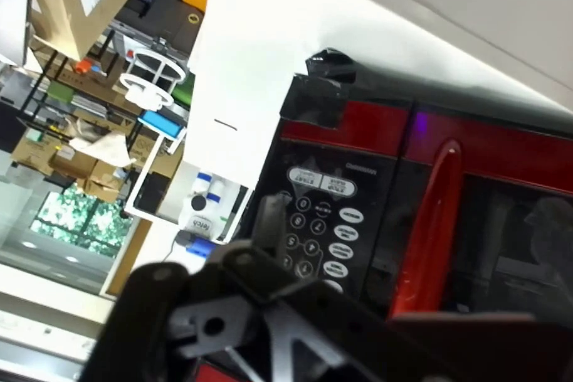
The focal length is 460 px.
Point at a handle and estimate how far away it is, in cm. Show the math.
Location: (434, 219)
Edges: (413, 225), (453, 235)
Size in pixels = sqrt((453 - 413)**2 + (235 - 225)**2) = 41 px
Physical size ~ 2.5 cm
Depth = focal length * physical size / size in pixels = 460 * 2.5 / 41 = 28.0 cm
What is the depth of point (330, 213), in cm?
33.2
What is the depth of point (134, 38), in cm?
235.6
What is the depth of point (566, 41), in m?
0.290
